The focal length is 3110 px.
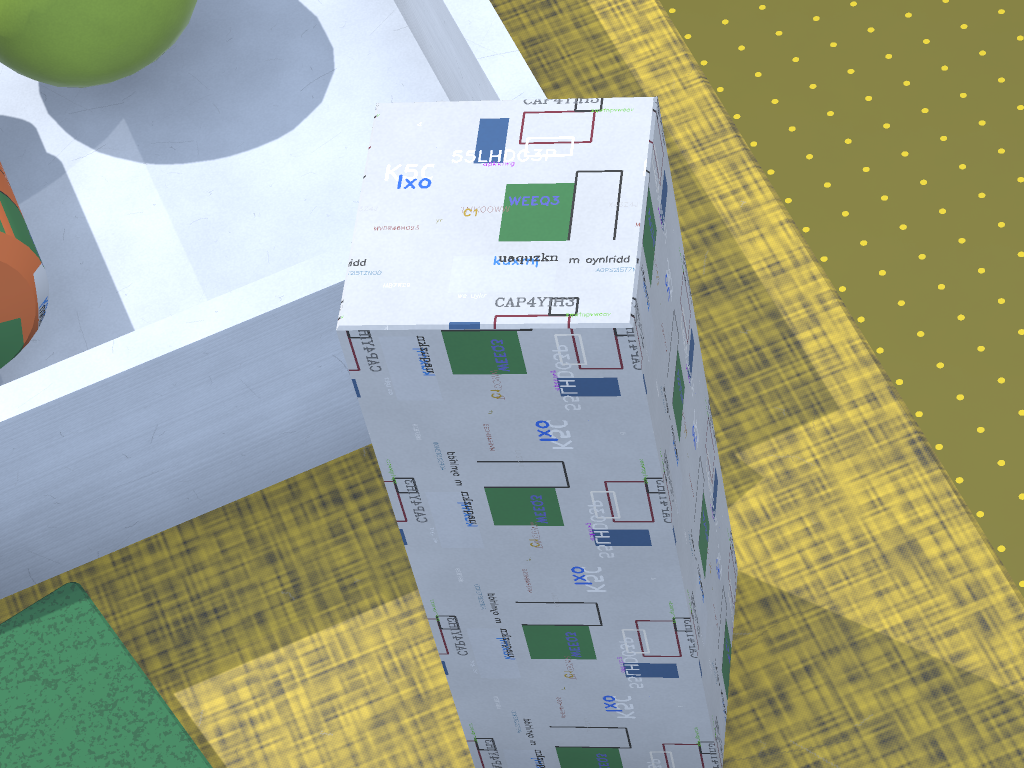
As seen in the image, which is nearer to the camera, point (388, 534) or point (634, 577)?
point (634, 577)

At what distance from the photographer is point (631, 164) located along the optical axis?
72.5cm

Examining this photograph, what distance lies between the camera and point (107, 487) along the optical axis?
91.2 cm

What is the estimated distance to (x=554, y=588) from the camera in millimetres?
786

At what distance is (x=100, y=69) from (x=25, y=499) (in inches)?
7.02

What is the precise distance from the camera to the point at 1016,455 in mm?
1655

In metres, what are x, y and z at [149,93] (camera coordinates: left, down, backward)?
(0.122, -0.098, -1.045)

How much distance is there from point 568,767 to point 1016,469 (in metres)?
0.833

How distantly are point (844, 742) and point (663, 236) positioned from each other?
0.600 feet

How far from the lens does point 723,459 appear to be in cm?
92.1

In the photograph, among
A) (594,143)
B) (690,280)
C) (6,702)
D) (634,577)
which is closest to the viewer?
(594,143)

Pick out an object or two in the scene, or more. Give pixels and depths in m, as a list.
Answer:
- box (546, 426): 0.730 m

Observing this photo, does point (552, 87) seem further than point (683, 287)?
Yes

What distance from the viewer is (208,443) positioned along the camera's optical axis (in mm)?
915

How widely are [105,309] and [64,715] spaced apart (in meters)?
0.170

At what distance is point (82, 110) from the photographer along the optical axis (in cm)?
104.5

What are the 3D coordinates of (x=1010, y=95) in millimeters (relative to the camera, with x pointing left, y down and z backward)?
(-290, -168, -1809)

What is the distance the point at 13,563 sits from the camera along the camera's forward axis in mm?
921
